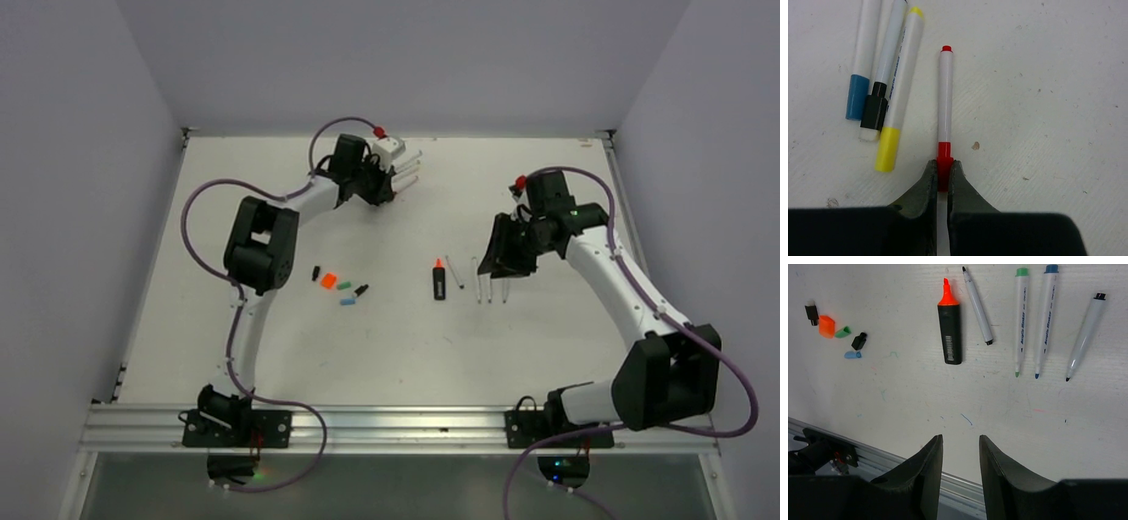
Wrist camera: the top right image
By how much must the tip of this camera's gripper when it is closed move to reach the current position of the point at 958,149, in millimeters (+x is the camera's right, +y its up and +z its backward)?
(6, 9, -8)

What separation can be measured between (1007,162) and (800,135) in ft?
0.491

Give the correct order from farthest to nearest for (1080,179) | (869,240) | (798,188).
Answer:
(1080,179), (798,188), (869,240)

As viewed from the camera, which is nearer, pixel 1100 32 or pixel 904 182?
pixel 904 182

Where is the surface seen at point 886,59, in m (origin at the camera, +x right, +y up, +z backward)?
(-0.054, 0.050, -0.147)

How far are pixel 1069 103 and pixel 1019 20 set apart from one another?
83 mm

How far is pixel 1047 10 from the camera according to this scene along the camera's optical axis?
18.1cm

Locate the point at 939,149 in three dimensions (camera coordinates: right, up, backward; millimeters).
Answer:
(-15, -14, -146)

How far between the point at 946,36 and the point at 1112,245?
0.542 ft

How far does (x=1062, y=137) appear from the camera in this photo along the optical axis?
0.561 ft

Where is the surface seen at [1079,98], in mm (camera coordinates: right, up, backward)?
(102, 27, -177)

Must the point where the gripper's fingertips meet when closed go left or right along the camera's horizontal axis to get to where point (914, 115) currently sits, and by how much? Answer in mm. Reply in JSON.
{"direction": "left", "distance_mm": 27}

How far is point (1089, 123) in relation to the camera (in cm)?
17.6

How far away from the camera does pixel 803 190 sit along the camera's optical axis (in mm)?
137

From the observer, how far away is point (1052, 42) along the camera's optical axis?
0.587 feet

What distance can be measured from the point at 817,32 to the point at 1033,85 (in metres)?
0.170

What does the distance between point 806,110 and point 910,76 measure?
0.249 feet

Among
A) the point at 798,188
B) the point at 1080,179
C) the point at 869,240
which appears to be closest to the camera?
the point at 869,240

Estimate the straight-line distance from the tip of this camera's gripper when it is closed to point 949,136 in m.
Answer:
0.019

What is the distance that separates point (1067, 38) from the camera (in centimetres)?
18.2

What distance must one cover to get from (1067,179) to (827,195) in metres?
0.180

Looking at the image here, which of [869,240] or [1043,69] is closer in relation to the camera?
[869,240]

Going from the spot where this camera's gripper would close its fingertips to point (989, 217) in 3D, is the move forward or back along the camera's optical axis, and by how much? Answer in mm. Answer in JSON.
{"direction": "back", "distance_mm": 108}

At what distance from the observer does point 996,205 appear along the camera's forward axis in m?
0.077

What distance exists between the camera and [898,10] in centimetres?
15.6

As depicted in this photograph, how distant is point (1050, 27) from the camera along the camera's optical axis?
0.591 ft

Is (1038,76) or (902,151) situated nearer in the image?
(902,151)
